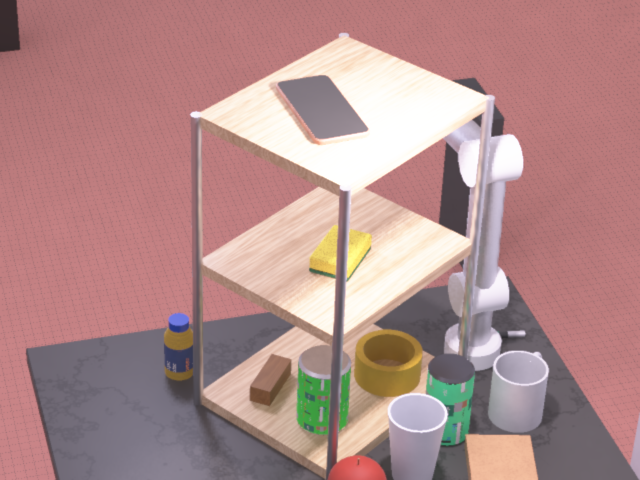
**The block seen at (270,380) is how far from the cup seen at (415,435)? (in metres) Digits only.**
0.27

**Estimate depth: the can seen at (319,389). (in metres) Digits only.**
2.40

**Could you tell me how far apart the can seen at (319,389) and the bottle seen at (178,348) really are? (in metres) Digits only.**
0.25

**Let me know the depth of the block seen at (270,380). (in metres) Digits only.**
2.50

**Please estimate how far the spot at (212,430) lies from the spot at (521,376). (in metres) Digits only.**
0.46

